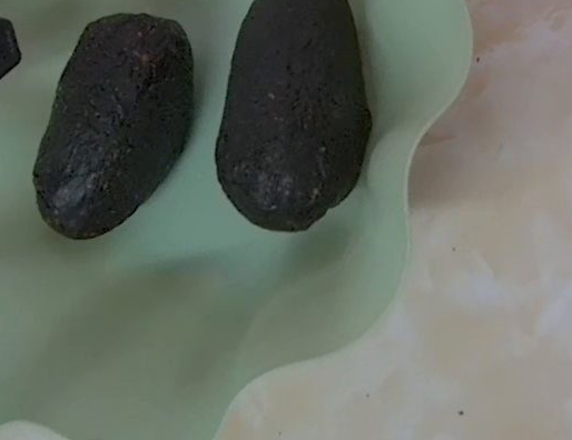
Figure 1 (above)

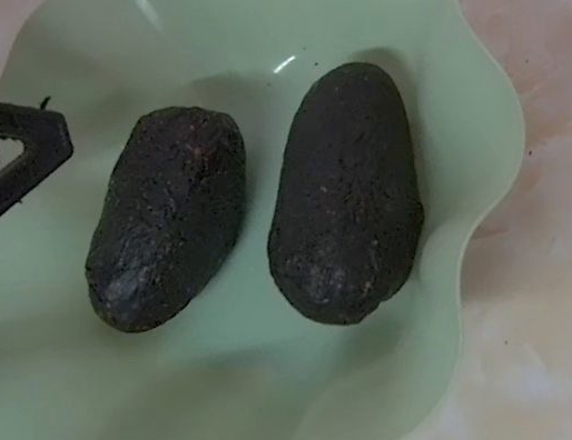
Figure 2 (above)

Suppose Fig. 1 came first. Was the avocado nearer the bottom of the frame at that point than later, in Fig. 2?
No.
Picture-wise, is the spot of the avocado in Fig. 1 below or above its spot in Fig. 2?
Above.
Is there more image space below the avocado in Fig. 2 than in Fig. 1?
No.
